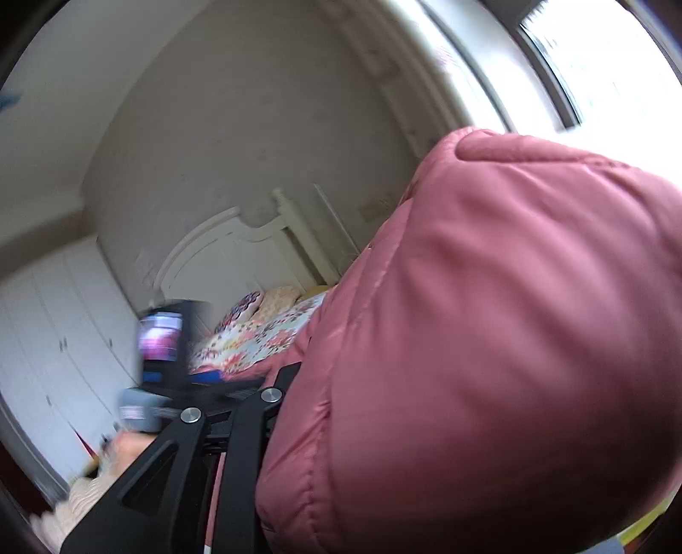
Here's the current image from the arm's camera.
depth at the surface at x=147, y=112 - 45.1 inches
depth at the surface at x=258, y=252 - 53.4 inches
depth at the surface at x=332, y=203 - 48.5 inches
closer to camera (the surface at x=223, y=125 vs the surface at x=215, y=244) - the surface at x=223, y=125
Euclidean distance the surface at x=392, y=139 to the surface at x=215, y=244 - 43.1 inches
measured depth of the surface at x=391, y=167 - 44.3 inches
